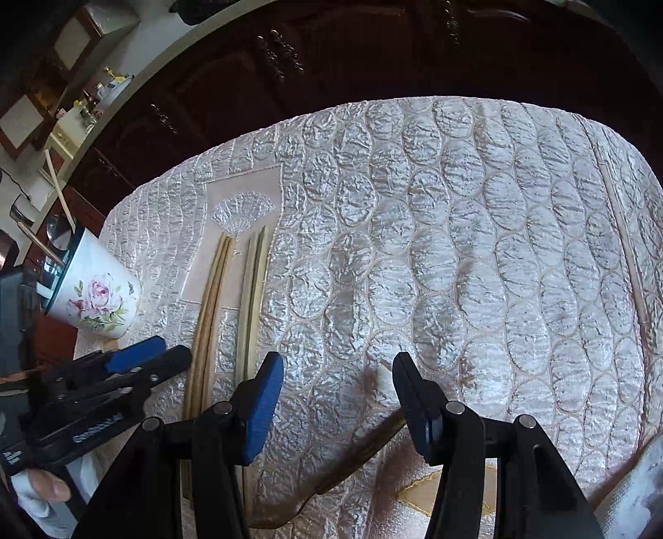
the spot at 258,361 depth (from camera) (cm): 16.5
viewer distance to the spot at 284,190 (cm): 20.8
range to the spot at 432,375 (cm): 12.7
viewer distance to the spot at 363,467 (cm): 11.5
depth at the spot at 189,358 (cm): 16.8
